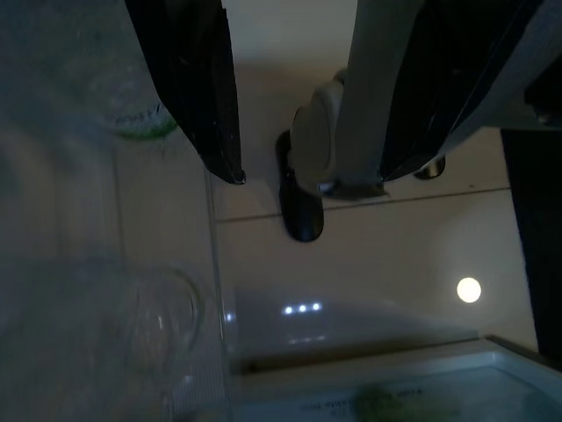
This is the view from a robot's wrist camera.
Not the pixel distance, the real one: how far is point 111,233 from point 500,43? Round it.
Approx. 26 centimeters.

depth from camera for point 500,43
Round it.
Approx. 6 centimeters.

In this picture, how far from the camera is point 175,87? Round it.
Approx. 7 centimeters.

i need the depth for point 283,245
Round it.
Approx. 61 centimeters.

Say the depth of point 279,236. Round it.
Approx. 61 centimeters.

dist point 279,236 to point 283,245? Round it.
Approx. 2 centimeters.

